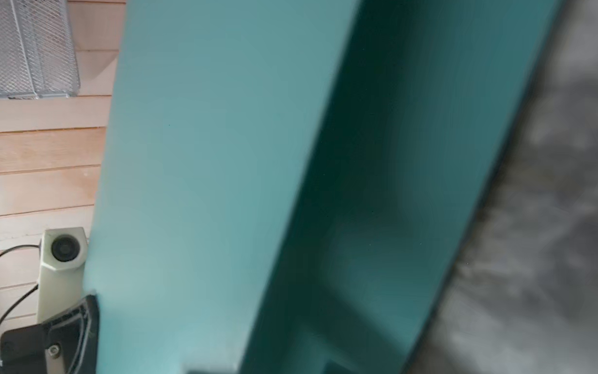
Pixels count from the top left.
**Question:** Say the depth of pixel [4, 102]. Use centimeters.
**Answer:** 46.5 cm

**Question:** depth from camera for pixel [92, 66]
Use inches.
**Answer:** 20.2 in

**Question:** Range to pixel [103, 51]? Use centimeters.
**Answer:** 51.6 cm

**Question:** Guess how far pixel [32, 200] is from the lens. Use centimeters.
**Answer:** 51.7 cm

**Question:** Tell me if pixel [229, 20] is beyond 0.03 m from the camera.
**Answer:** yes

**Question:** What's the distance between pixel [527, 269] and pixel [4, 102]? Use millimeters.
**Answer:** 675 mm

